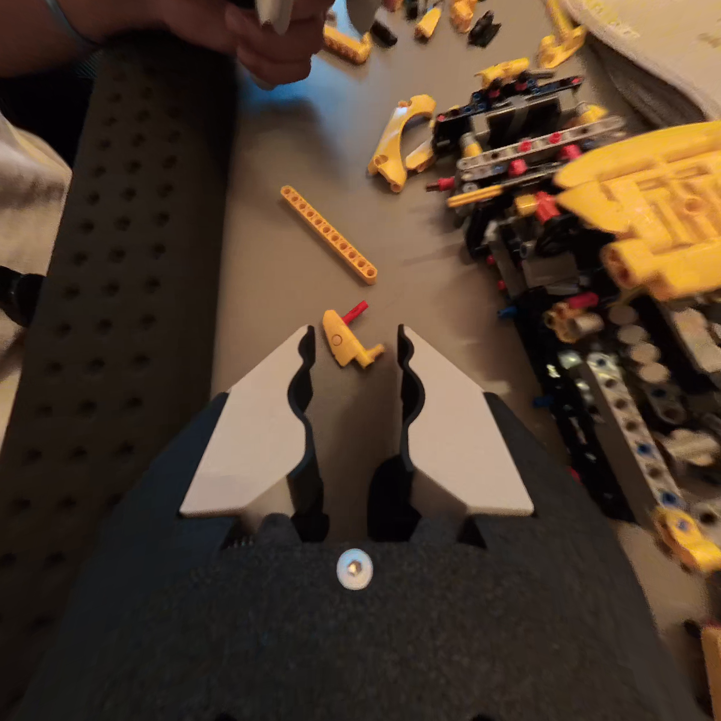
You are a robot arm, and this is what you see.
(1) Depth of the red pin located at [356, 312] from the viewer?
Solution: 16.2 centimetres
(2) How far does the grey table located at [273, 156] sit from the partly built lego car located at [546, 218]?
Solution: 17.9 centimetres
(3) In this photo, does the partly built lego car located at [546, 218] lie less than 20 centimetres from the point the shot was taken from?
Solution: Yep
